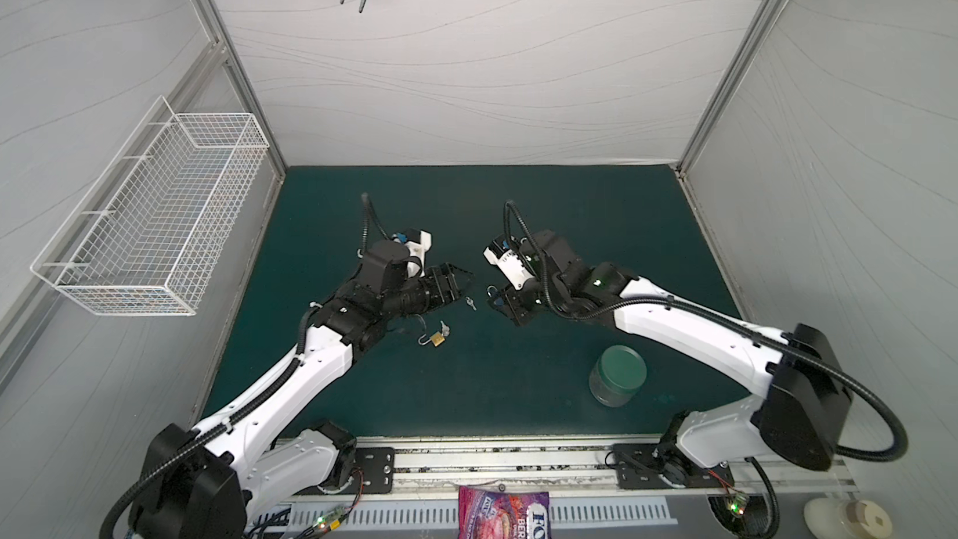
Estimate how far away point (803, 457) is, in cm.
44.9
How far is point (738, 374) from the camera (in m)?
0.468
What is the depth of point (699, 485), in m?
0.737
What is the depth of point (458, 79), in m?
1.046
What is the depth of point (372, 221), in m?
0.722
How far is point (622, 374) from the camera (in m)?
0.761
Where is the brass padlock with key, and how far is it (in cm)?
(437, 338), 90.4 cm
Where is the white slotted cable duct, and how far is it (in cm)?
(357, 514), 71.4 cm
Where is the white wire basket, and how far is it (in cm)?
(149, 241), 69.1 cm
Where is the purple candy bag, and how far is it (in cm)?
(482, 513), 69.1 cm
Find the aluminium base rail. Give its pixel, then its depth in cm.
(553, 468), 76.8 cm
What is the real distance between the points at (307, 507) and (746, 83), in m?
1.278
